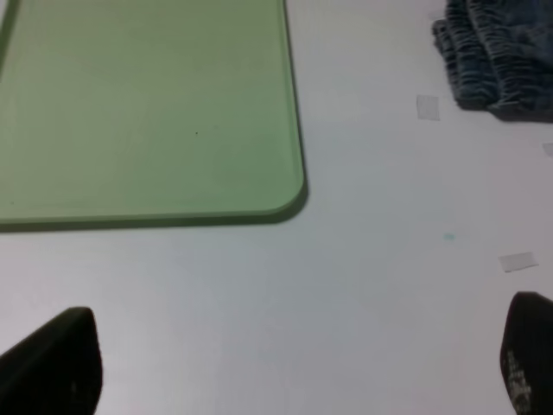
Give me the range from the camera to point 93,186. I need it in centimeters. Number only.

38

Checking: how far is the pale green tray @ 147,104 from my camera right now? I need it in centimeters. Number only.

42

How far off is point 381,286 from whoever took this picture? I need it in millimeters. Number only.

340

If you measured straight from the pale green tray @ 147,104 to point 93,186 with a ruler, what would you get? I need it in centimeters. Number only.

8

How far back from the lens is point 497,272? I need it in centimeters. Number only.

35

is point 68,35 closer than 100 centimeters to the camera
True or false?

True

